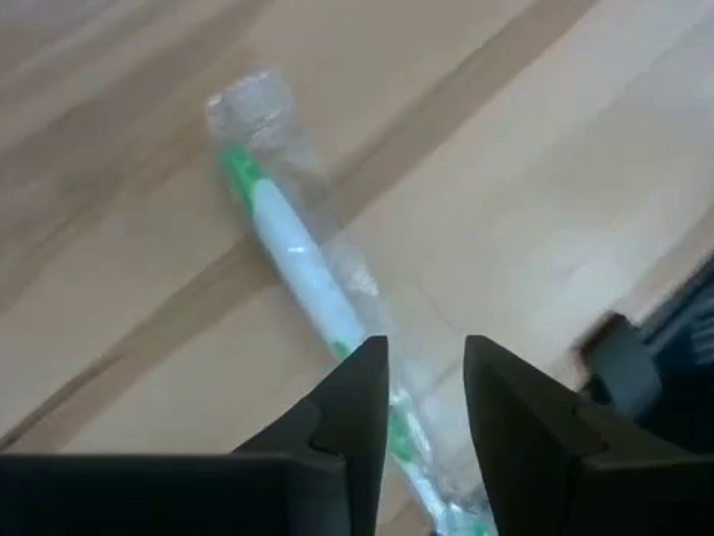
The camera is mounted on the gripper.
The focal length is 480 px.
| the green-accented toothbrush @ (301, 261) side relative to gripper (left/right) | left |
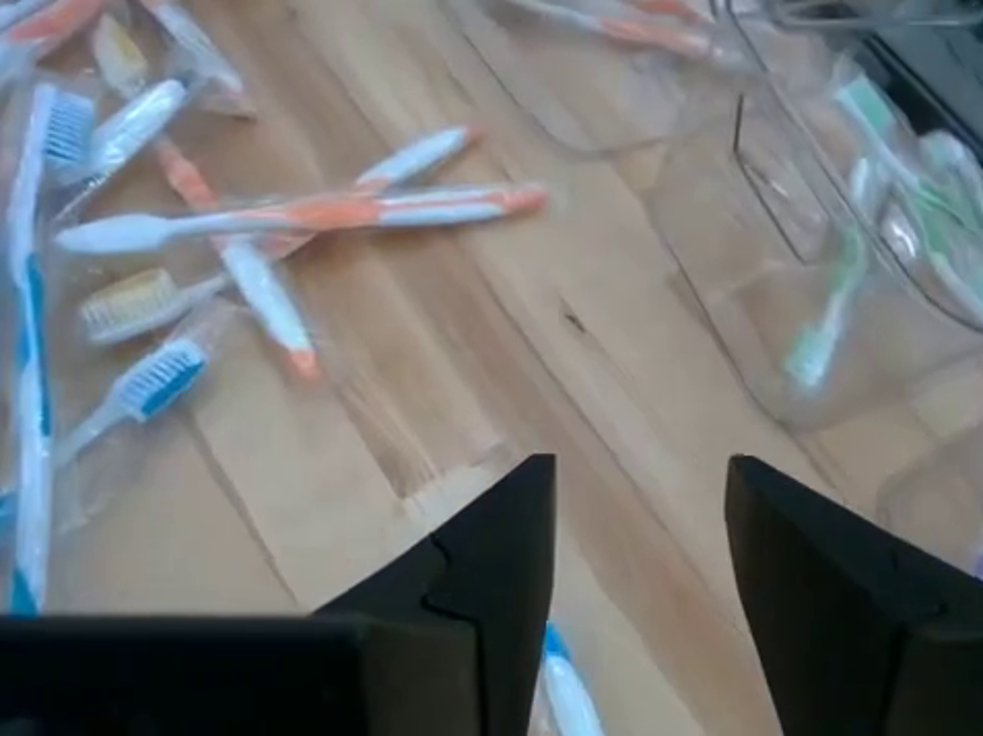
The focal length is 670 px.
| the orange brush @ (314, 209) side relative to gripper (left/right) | left |
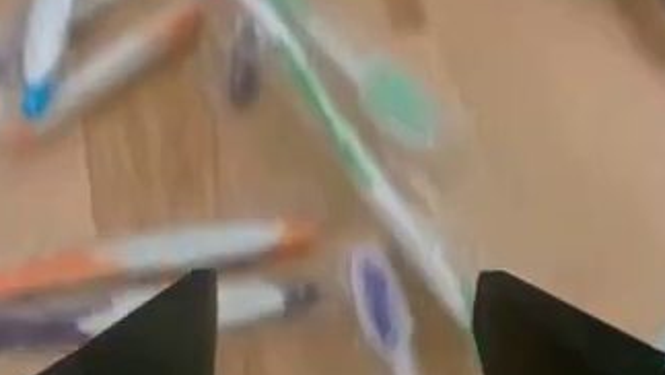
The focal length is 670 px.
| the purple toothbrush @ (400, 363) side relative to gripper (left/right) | right |
